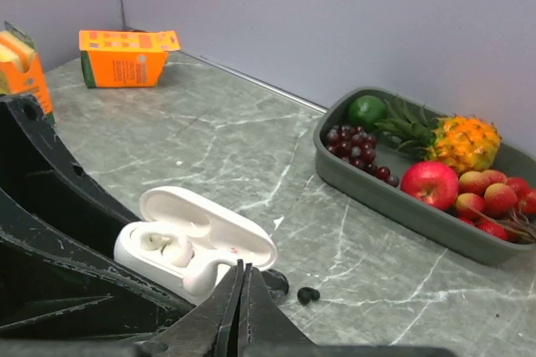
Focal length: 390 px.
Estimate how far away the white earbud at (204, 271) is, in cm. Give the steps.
Real size: about 2.2 cm
Opposite edges: (186, 291), (223, 252)
Apparent size = sqrt((223 - 186)^2 + (291 - 252)^2) = 54 px
Distance from the camera = focal length * real size / apparent size = 390 * 2.2 / 54 = 15.9 cm
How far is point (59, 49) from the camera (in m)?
0.74
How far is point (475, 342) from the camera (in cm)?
46.6
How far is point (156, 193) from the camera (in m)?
0.17
